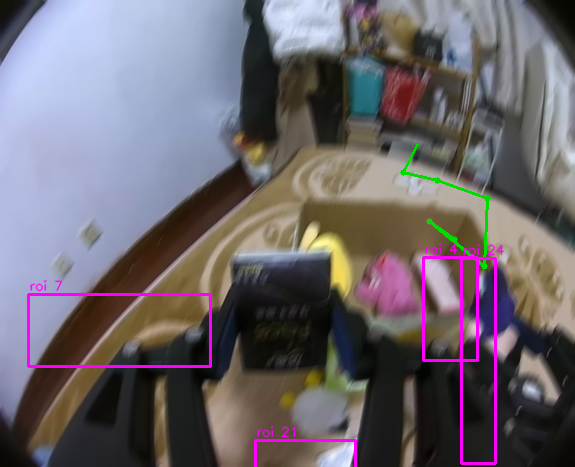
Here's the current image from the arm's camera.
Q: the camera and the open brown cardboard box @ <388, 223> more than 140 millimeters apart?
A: Yes
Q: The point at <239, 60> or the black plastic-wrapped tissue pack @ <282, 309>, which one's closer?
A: The closer one is the black plastic-wrapped tissue pack @ <282, 309>.
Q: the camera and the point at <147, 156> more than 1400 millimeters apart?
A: No
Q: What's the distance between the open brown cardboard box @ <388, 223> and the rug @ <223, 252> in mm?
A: My estimate is 269 millimeters.
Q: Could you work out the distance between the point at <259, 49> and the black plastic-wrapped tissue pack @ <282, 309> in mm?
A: It's about 1110 millimeters.
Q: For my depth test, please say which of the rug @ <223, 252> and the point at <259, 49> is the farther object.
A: I'd go with the point at <259, 49>.
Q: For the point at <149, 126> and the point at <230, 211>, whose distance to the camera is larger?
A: Looks like the point at <230, 211>.
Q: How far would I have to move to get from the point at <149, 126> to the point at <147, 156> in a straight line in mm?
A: Approximately 141 millimeters.
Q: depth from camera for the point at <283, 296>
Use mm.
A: Roughly 98 millimeters.
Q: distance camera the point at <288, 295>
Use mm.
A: Depth: 98 millimeters.
